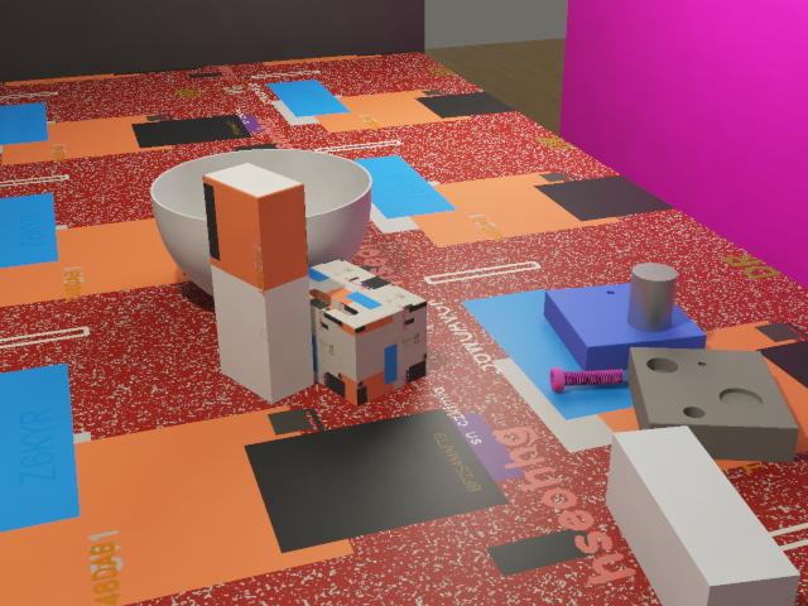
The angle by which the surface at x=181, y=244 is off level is 81 degrees.
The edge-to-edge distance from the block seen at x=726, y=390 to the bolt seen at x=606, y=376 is 4 mm.
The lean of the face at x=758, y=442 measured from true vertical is 0 degrees.
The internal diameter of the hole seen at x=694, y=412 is 12 mm.
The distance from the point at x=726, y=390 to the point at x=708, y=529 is 174 mm.
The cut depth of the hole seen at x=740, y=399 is 3 mm.
